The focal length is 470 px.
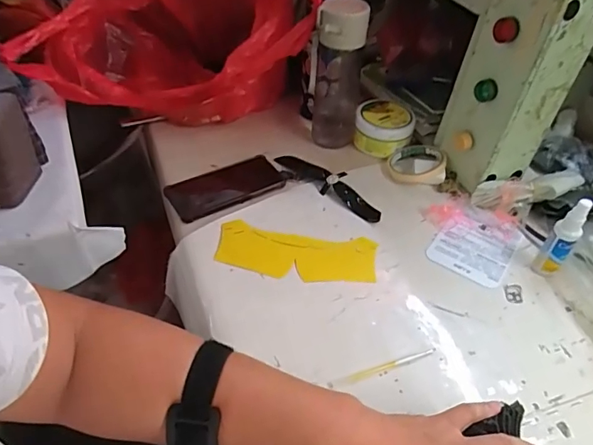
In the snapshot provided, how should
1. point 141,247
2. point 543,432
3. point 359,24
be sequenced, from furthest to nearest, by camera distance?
point 141,247 → point 359,24 → point 543,432

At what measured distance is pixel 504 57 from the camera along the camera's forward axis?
622 mm

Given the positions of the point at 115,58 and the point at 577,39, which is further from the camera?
the point at 115,58

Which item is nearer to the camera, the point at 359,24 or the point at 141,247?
the point at 359,24

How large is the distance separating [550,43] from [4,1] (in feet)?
3.76

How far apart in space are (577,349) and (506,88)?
0.34 m

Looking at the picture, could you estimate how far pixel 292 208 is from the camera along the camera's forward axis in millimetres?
746

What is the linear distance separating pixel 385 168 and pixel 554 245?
1.047ft

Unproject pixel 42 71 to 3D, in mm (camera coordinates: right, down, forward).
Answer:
(-448, -265, 862)

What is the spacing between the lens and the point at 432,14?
1.12 metres

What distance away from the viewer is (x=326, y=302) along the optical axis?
58.2cm

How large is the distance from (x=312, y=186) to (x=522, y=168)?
13.19 inches

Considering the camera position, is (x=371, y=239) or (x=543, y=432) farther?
(x=371, y=239)

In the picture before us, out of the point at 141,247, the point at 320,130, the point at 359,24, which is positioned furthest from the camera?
the point at 141,247

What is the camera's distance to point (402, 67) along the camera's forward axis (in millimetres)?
1069

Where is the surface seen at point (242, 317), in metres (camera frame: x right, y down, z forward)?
(-0.067, 0.118, 0.580)

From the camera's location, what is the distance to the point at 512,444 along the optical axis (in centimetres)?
35.0

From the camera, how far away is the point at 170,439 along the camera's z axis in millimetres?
316

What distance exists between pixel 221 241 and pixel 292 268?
11.6 cm

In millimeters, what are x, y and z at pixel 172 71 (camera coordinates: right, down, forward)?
(-323, -388, 1266)

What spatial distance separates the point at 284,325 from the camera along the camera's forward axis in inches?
22.10

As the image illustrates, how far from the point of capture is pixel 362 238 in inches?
26.61

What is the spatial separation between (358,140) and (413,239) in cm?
27.1
